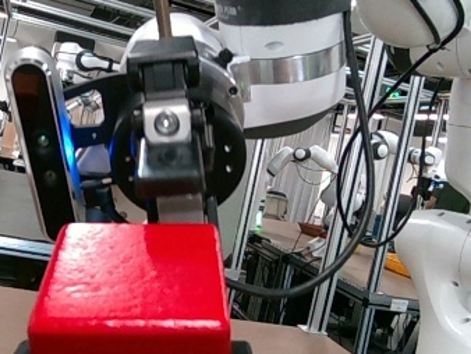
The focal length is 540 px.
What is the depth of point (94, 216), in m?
0.266
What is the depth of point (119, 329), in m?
0.129
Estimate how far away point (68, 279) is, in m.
0.143
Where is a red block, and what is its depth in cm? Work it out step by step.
Location: (130, 329)
Edges: (29, 342), (229, 342)
Size in the image = 229 - 29 = 200 px
True size ≈ 4.8 cm
Depth = focal length * true size / size in the image = 540 * 4.8 / 200 = 13.0 cm
